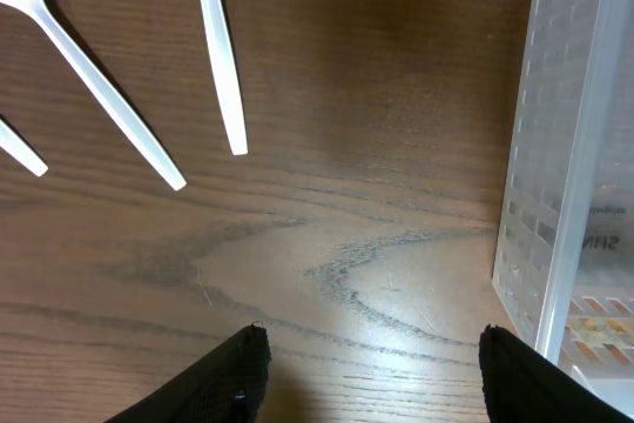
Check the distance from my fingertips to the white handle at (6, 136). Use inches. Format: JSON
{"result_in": 8.8}
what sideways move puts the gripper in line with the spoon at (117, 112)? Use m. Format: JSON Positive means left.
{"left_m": 0.128}
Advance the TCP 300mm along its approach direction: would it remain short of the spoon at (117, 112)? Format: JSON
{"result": false}
